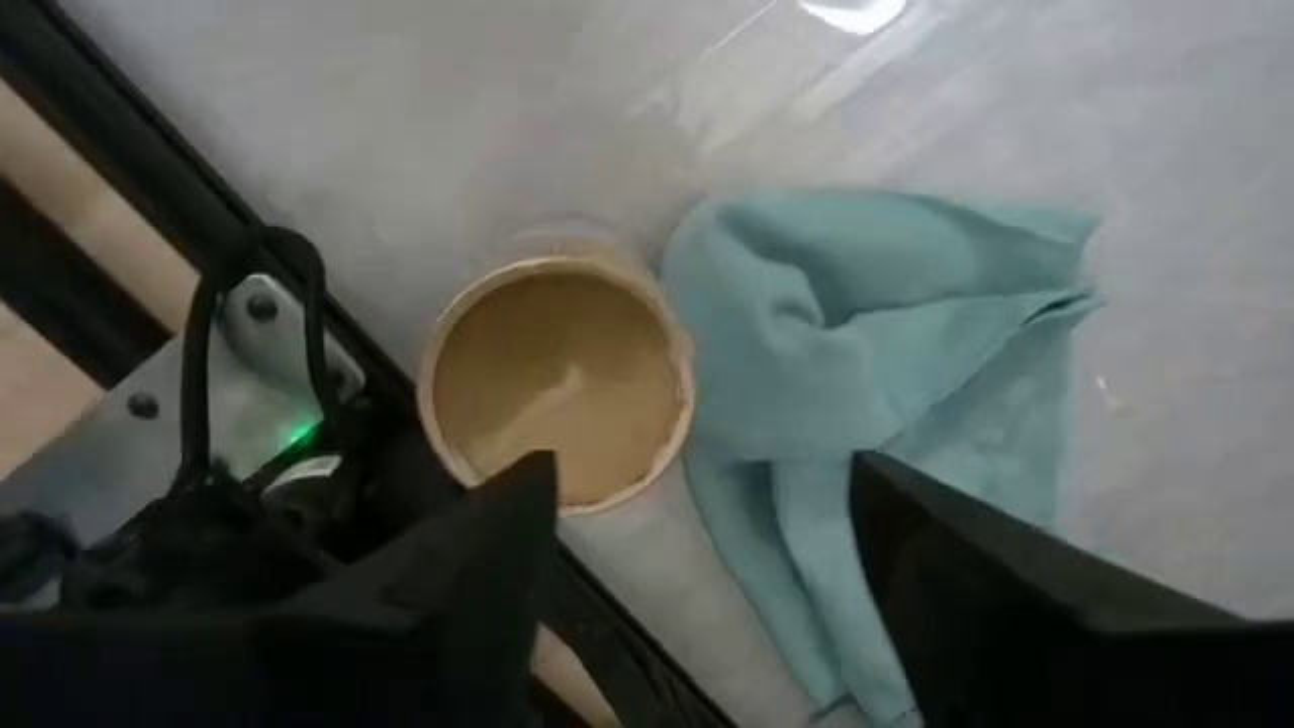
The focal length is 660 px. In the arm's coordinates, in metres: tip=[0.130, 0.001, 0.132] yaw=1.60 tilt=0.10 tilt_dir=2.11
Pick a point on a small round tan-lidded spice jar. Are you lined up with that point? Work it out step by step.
Small round tan-lidded spice jar: at (561, 385)
Spot straight below the gripper: (685, 414)
Error right in the picture ≈ -0.027 m
Error up in the picture ≈ 0.003 m
Picture right, in the arm's axes = (cos(yaw), sin(yaw)) = (cos(1.60), sin(1.60)) = (-0.029, 1.000)
Picture up, in the arm's axes = (-sin(yaw), cos(yaw)) = (-1.000, -0.029)
Move = error right × picture right + error up × picture up = -0.027 × (-0.029, 1.000) + 0.003 × (-1.000, -0.029) = (-0.002, -0.027) m
Target = tip + move = (0.130, 0.001) + (-0.002, -0.027) = (0.128, -0.026) m
Distance to move = √((-0.002)² + (-0.027)²) = 0.027 m
Lined up (within 0.02 m)? 0.027 ≥ 0.02, so no
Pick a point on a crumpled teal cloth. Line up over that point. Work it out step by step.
Crumpled teal cloth: at (870, 385)
Spot straight below the gripper: (685, 414)
Error right in the picture ≈ 0.072 m
Error up in the picture ≈ -0.018 m (as if seen from straight overhead; perspective puts the point's pixel above the landing spot)
Picture right, in the arm's axes = (cos(yaw), sin(yaw)) = (cos(1.60), sin(1.60)) = (-0.029, 1.000)
Picture up, in the arm's axes = (-sin(yaw), cos(yaw)) = (-1.000, -0.029)
Move = error right × picture right + error up × picture up = 0.072 × (-0.029, 1.000) + (-0.018) × (-1.000, -0.029) = (0.016, 0.073) m
Target = tip + move = (0.130, 0.001) + (0.016, 0.073) = (0.146, 0.074) m
Distance to move = √(0.016² + 0.073²) = 0.075 m
Already lined up (within 0.02 m)? 0.075 ≥ 0.02, so no
